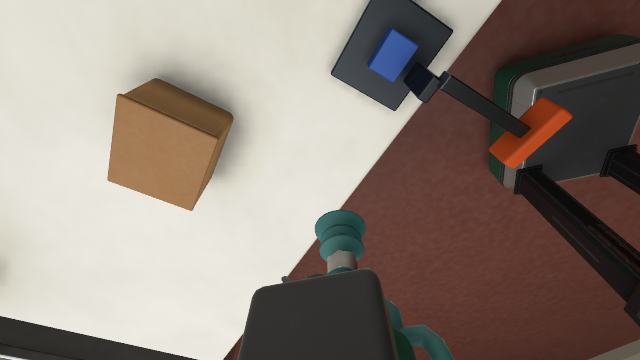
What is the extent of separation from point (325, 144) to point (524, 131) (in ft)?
0.89

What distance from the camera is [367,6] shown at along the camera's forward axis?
325 millimetres

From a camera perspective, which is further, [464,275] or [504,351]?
[504,351]

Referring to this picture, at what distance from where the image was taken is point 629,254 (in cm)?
79.9

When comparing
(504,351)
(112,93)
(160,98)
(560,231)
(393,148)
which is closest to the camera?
(160,98)

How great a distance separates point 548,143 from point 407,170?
599mm

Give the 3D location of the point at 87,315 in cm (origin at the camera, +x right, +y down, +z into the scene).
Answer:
(-64.1, 37.3, 75.1)

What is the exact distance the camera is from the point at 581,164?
3.829ft

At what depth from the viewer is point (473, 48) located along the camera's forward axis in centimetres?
114.0

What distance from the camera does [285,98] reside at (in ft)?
1.31

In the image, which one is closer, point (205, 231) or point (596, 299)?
point (205, 231)

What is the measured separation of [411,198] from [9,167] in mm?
1566

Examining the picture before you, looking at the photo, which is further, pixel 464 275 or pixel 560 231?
pixel 464 275

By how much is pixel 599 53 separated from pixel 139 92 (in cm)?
143.7

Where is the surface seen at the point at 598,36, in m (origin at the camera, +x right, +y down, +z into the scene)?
(1.135, -0.585, 1.110)

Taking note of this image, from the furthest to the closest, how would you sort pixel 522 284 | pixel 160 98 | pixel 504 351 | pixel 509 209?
pixel 504 351, pixel 522 284, pixel 509 209, pixel 160 98

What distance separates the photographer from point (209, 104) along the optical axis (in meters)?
0.40

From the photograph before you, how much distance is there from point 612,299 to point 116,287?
10.762 ft

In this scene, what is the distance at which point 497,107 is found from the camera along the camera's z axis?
324 mm

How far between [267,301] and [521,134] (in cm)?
41.2

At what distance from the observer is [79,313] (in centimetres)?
74.5

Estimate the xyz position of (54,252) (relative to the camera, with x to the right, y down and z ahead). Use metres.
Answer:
(-0.586, 0.160, 0.601)

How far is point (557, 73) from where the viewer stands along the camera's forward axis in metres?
0.99
